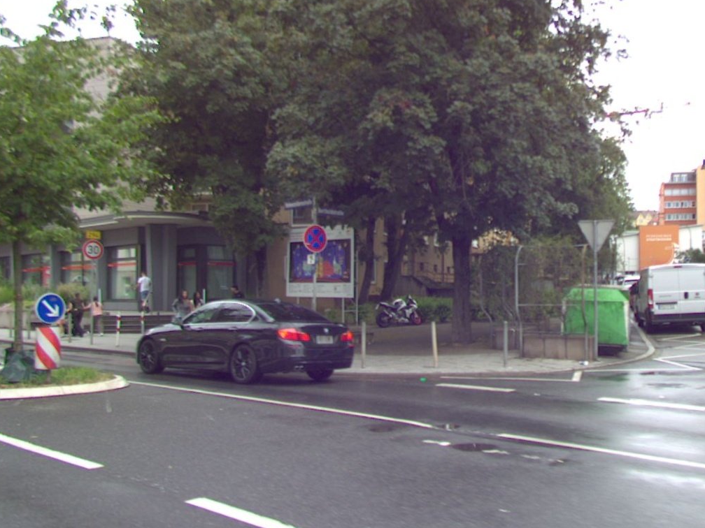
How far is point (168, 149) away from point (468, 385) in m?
11.4

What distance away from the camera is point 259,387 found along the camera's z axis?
38.3 feet

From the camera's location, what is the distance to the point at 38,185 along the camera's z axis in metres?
11.1

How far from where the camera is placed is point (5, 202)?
10.9m

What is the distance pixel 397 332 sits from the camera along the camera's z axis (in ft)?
84.3

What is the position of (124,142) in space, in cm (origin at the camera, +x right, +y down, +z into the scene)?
(-407, -214, 1356)

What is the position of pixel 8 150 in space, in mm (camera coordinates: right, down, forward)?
(-4867, -1585, 10974)

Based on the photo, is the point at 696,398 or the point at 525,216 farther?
the point at 696,398

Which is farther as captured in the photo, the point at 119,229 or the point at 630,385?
the point at 119,229

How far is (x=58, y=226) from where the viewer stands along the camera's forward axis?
1197 cm

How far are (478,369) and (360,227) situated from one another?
5112mm

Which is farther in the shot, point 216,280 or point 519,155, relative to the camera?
point 216,280

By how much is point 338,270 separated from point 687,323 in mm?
11219

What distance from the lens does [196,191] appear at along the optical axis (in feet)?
64.1

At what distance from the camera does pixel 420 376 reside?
1334 centimetres

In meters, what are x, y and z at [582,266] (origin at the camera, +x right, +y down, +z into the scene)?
(4.88, 0.05, 14.29)

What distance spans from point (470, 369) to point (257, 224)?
9533 millimetres

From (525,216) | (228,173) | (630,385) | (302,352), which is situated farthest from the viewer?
(228,173)

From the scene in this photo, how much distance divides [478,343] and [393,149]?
6.21 m

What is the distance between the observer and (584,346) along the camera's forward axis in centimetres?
1451

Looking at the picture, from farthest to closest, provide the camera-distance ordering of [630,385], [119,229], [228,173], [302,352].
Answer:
1. [119,229]
2. [228,173]
3. [630,385]
4. [302,352]

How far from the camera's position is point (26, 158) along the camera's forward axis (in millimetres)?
11691

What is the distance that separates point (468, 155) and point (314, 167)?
372cm
